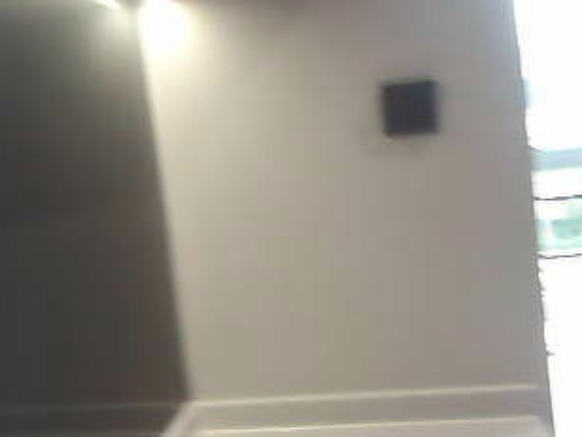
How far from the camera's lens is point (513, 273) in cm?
138.5

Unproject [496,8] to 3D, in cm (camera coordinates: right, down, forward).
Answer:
(30.3, -31.3, 134.4)

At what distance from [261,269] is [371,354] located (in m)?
0.226

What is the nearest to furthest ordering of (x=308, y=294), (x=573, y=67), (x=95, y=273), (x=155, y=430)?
1. (x=95, y=273)
2. (x=155, y=430)
3. (x=308, y=294)
4. (x=573, y=67)

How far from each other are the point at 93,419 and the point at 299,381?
46.6 centimetres

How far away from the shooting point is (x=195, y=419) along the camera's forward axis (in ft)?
4.774

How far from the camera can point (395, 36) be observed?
136.5 cm

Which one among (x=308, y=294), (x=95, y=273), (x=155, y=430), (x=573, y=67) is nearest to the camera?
(x=95, y=273)

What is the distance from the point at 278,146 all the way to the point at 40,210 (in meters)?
0.519

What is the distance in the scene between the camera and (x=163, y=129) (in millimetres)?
1436

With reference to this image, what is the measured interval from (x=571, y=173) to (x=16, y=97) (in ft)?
10.160

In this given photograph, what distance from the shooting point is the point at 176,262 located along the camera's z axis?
1458 mm

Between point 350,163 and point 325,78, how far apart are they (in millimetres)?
141

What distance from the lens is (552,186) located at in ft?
12.159

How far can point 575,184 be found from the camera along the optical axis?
369.2 centimetres

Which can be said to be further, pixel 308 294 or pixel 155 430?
pixel 308 294

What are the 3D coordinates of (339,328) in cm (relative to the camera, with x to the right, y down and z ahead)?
(7.9, 18.1, 143.0)

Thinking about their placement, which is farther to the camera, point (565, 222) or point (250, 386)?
point (565, 222)

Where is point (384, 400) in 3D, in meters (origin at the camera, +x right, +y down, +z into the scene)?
(0.151, 0.296, 1.423)

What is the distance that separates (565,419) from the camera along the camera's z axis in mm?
1391

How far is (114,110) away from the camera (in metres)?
1.277

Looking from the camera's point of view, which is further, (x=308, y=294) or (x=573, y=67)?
(x=573, y=67)

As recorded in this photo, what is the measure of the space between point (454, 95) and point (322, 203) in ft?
0.856
